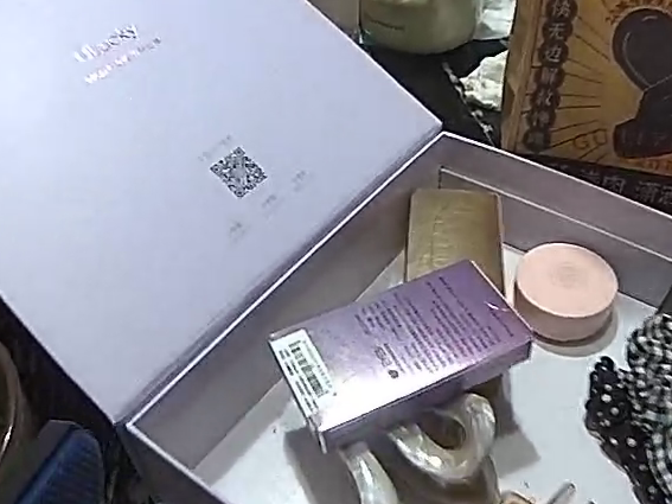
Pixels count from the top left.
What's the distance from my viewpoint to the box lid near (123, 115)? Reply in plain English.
I'd say 11.5 inches.

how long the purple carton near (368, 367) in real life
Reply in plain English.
It's about 3.5 inches long.

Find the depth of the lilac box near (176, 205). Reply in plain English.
I'd say 11.1 inches.

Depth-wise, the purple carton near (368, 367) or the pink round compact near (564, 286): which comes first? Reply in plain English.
The purple carton, I think.

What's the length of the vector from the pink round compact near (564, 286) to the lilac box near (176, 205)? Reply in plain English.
About 7.0 inches, straight-line.

